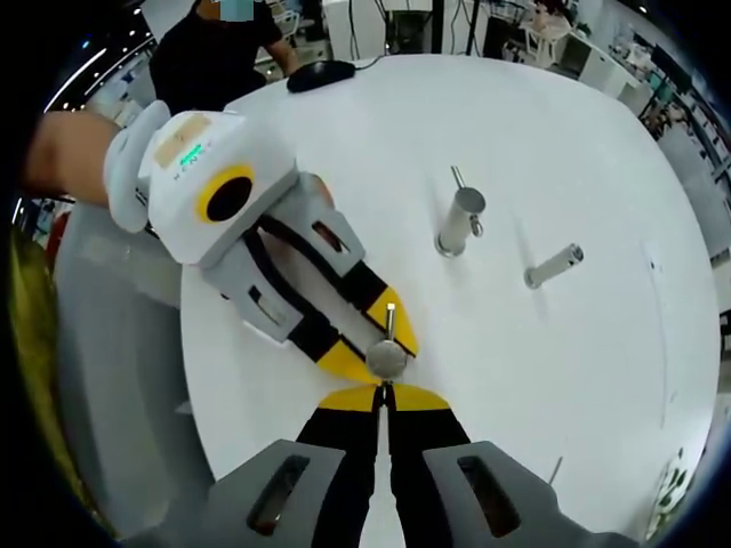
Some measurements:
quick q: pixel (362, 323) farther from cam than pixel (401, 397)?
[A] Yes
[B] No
[A]

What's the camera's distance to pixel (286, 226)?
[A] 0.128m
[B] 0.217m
[A]

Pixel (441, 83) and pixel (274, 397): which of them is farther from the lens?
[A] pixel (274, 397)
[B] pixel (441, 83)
[B]

